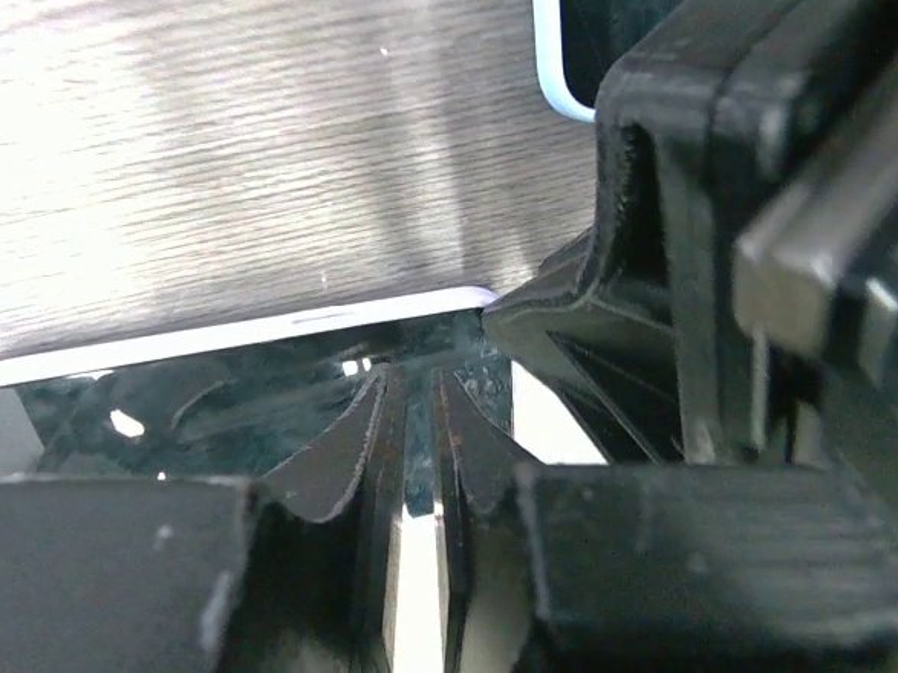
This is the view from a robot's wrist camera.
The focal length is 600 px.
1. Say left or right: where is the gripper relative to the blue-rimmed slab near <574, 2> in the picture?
left
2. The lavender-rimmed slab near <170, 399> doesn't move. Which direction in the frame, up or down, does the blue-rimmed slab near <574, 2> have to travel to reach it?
down
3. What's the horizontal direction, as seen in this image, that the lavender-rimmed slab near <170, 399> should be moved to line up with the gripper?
right
